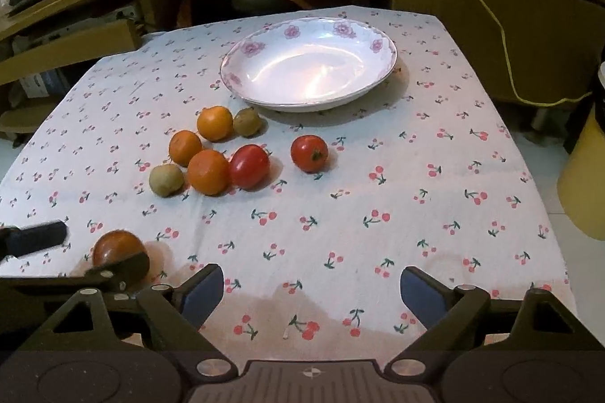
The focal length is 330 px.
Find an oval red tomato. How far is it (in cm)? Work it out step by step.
Position in the image: (250, 160)
Endpoints: (249, 144), (249, 188)
Span in the image = 188 − 144 = 44 px
Actual span ≈ 3.4 cm
Distance from the camera = focal length × actual span ÷ span in the image = 330 × 3.4 ÷ 44 = 25.5 cm
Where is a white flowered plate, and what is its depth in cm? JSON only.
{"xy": [315, 64], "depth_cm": 35.8}
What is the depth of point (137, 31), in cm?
48.0
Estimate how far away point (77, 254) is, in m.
0.228
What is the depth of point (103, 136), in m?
0.327
